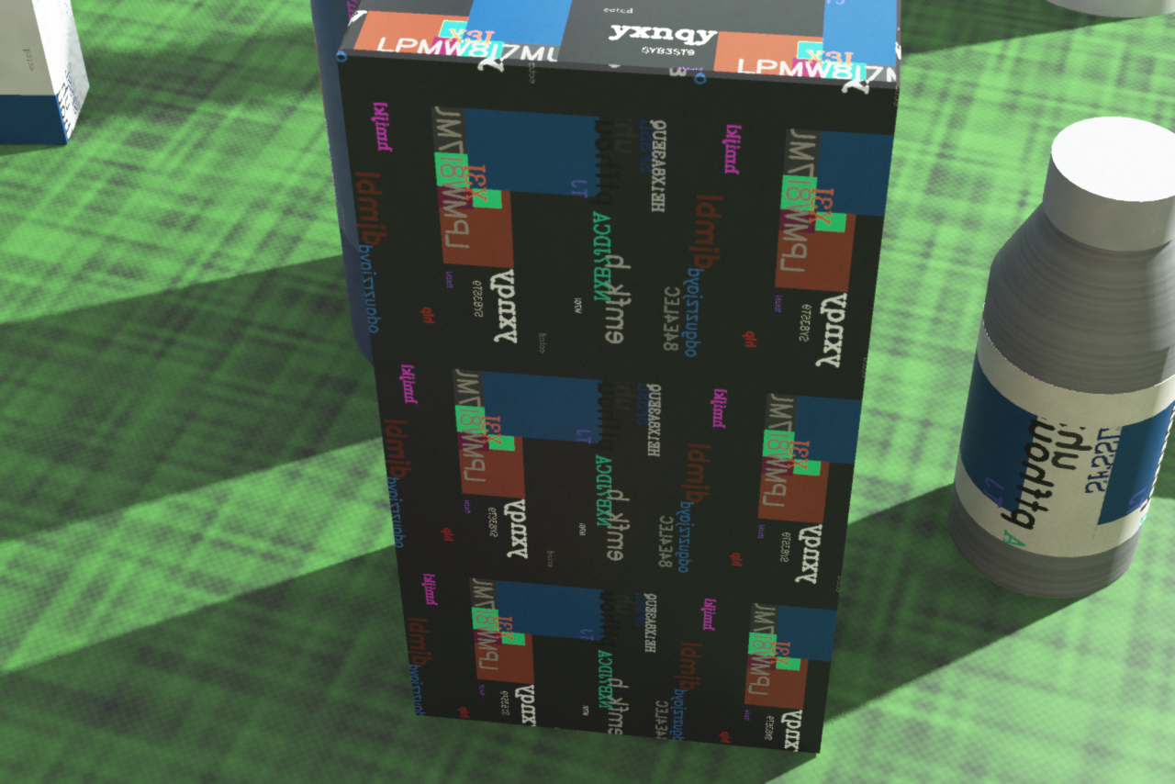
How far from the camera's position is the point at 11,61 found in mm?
576

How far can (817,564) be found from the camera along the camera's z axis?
0.380 m

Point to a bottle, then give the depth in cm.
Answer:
(1073, 370), 40.7 cm

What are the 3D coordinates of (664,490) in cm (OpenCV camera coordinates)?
(1.5, 1.9, 37.1)

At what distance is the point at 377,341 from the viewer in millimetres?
353

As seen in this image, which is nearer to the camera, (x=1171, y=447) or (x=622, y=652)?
(x=622, y=652)

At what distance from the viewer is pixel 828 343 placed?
1.115 ft

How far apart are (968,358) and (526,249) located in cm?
21.9

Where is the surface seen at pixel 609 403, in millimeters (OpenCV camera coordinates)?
(4, 2, 357)

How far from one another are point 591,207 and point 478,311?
3.3cm

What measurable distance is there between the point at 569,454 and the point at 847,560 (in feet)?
0.402

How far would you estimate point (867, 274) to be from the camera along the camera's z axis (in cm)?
32.8

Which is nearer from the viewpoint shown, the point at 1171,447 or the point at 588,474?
the point at 588,474

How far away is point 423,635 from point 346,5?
0.479 feet

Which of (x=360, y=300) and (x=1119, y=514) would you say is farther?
(x=360, y=300)

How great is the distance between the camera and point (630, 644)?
0.404 meters

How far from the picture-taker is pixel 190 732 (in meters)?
0.430

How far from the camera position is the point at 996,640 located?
1.465 ft
